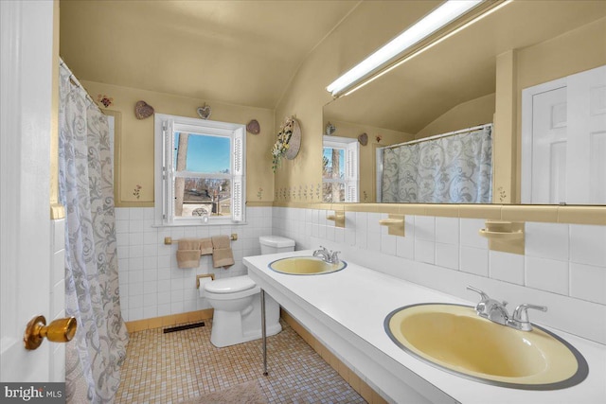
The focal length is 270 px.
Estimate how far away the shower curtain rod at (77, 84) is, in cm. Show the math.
Opposite edges: (58, 58), (101, 112)
True size ≈ 37.5 cm
Size in pixels = √((101 - 58)² + (112 - 58)²) = 69 px
Depth = focal length × true size / size in pixels = 270 × 37.5 / 69 = 146.7 cm
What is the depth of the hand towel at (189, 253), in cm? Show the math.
Opposite edges: (188, 238), (188, 268)
True size ≈ 28.0 cm
Size in pixels = 268 - 238 = 30 px
Depth = focal length × true size / size in pixels = 270 × 28.0 / 30 = 252.0 cm
